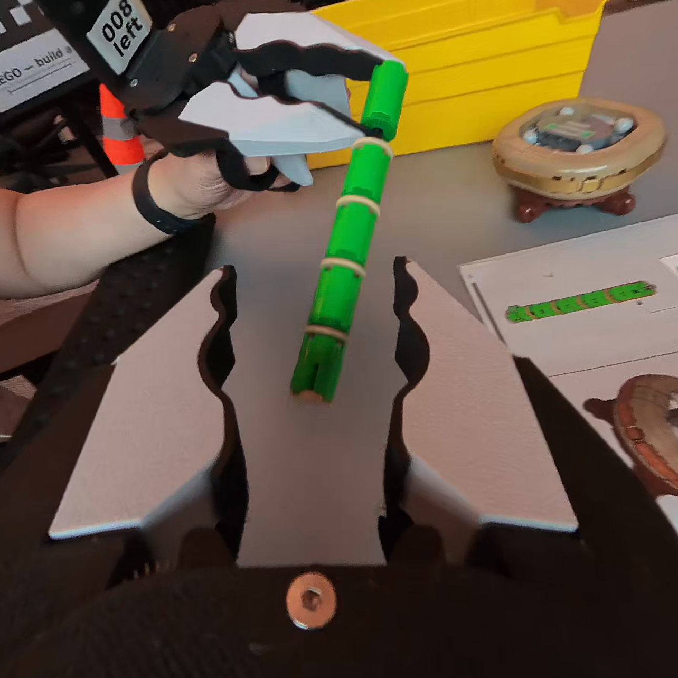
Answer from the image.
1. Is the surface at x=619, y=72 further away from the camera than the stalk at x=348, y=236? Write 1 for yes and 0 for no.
1
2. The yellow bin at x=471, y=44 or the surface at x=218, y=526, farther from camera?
The yellow bin at x=471, y=44
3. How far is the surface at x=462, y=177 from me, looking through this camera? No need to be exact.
About 15 in
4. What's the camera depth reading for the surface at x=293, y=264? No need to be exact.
About 13 in
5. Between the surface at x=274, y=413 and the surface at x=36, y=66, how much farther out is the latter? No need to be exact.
About 13 in
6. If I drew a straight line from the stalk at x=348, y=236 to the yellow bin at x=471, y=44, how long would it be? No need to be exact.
About 11 in
